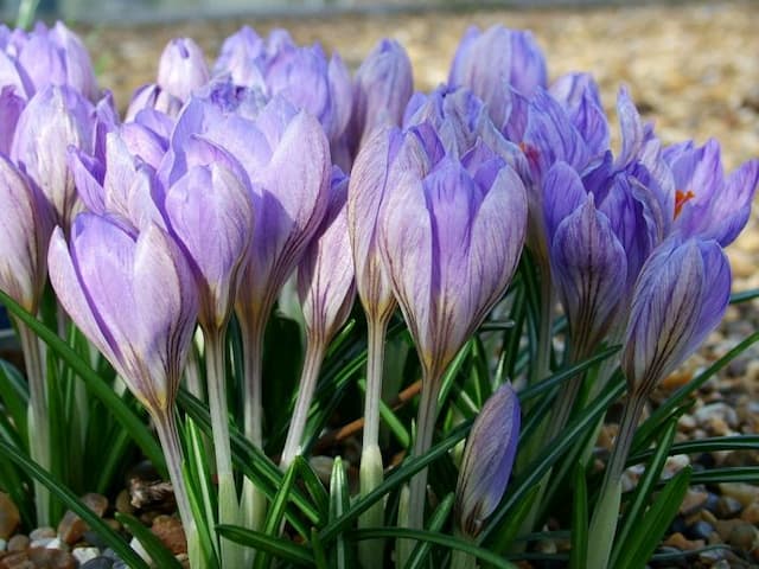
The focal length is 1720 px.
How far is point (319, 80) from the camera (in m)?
0.342
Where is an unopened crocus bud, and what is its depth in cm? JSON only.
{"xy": [129, 301], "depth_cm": 27.4}
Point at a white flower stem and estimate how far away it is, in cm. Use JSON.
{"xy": [37, 419], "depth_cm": 33.1}
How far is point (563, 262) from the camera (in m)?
0.300
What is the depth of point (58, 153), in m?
0.317
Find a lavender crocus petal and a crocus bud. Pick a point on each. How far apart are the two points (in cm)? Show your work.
Lavender crocus petal: at (367, 219), depth ≈ 28.0 cm
Crocus bud: at (450, 240), depth ≈ 27.3 cm
Gap in the image plane ≈ 1.4 cm
Depth gap = 28.0 − 27.3 = 0.7 cm
Straight-line distance = √(gap in the image plane² + depth gap²) = √(1.4² + 0.7²) = 1.6 cm
